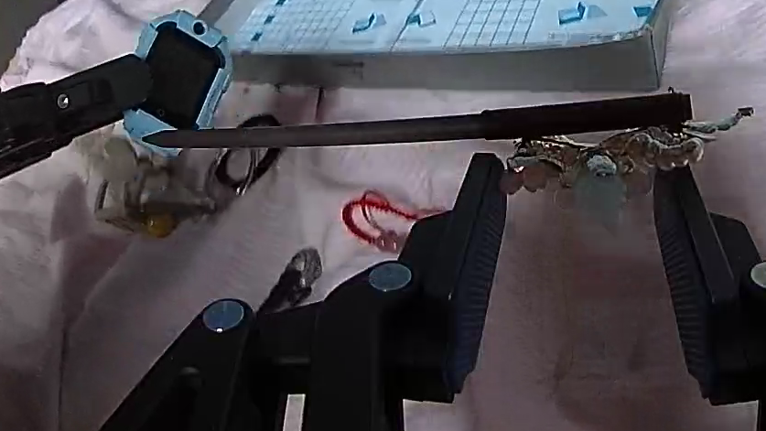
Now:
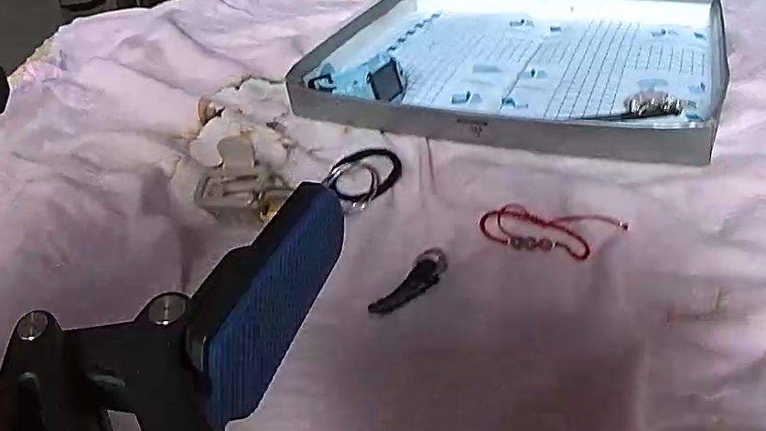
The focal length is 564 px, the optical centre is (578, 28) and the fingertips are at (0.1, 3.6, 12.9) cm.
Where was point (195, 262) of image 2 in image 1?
[87, 293]
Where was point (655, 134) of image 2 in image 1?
[568, 54]
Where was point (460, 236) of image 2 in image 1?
[332, 229]
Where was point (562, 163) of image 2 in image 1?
[465, 104]
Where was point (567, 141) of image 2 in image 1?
[469, 73]
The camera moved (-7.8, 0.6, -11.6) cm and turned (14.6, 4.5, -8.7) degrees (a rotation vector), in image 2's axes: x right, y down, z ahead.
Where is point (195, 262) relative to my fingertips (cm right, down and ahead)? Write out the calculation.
In image 1: (87, 293)
Lens distortion: too large to triangulate
Estimated depth ≈ 24.3 cm
Right of the camera ≈ -21.6 cm
Down from the camera ≈ 13.1 cm
Offset = (right, down, depth) − fingertips = (-21.6, 13.1, 24.3) − (0.1, 3.6, 12.9) = (-21.7, 9.5, 11.4) cm
Is that point where the fingertips would close? no
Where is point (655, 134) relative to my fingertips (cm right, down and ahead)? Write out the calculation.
In image 1: (568, 54)
Lens distortion: small
Without the rotation = (568, 54) rotated by (-14.6, -4.5, 8.7) degrees = (507, 198)
Shift in x = 507 − 655 = -148 px
Pixels from centre = 507 − 578 = -71 px
Depth = (focal length × move right − pixels from centre × move ahead) / shift = (564 × (-7.8) − (-71) × (-11.6)) / (-148) = (-4399.2 − 823.6) / (-148) = -5222.8 / (-148) = 35.3 cm
Right of the camera = (x − centre x) × depth / focal length = (655 − 578) × 35.3 / 564 = 4.8 cm
Down from the camera = (y − centre y) × depth / focal length = (134 − 28) × 35.3 / 564 = 6.6 cm
Offset = (right, down, depth) − fingertips = (4.8, 6.6, 35.3) − (0.1, 3.6, 12.9) = (4.7, 3.0, 22.4) cm
Is that point where the fingertips would close? no
